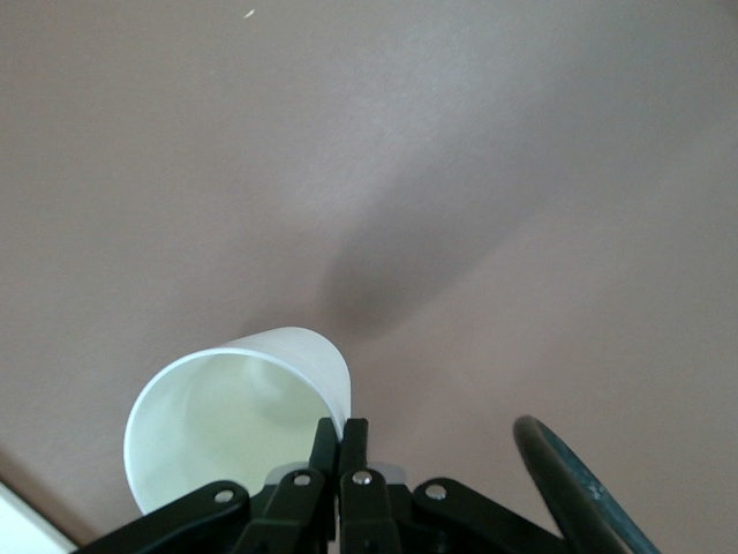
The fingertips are 13 centimetres off the work surface.
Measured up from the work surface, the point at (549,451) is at 19 centimetres.
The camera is 28 centimetres above the work surface.
